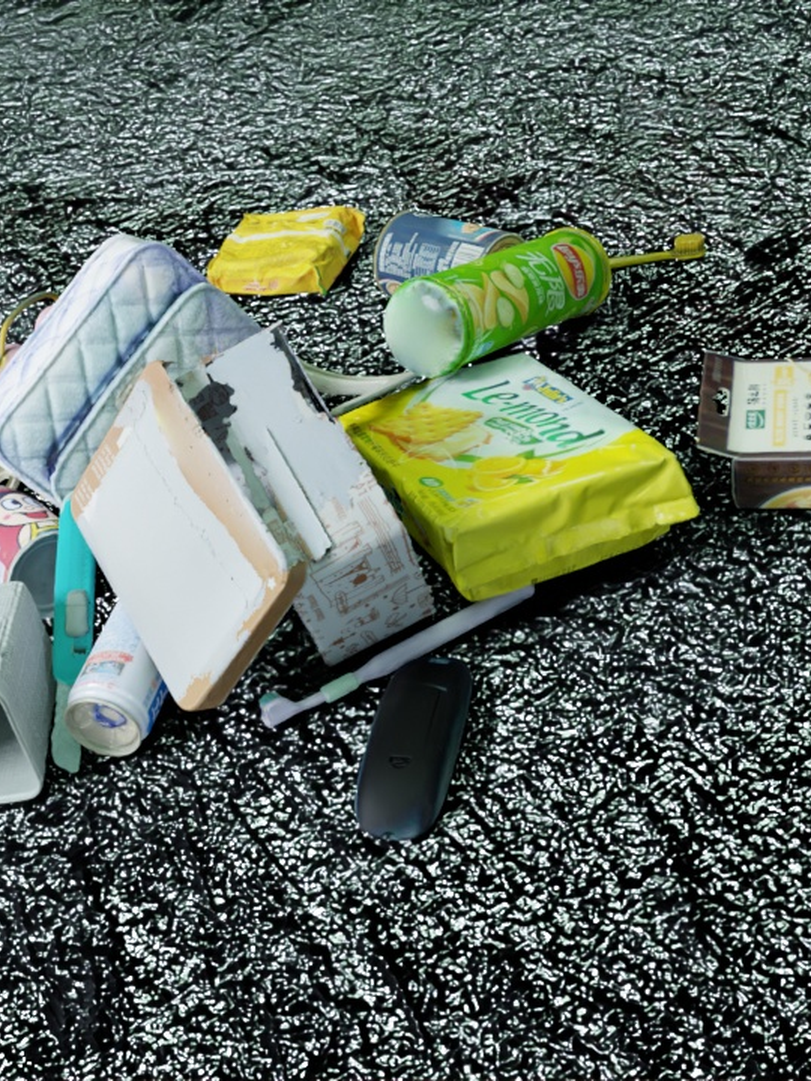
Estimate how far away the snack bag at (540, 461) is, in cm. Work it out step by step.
Edge pixels: (414, 538), (663, 444)
Real span parallel to the image plane ≈ 17.6 cm
Span in pixels = sqrt((663 - 414)^2 + (538 - 444)^2) = 266 px
Focal length ≈ 1380 px
Depth = focal length * real span / span in pixels = 1380 * 17.6 / 266 = 91.3 cm
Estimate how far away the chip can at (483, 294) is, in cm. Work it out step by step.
Edge pixels: (387, 344), (610, 259)
Real span parallel to the image plane ≈ 17.8 cm
Span in pixels = sqrt((610 - 387)^2 + (344 - 259)^2) = 239 px
Depth = focal length * real span / span in pixels = 1380 * 17.8 / 239 = 102.8 cm
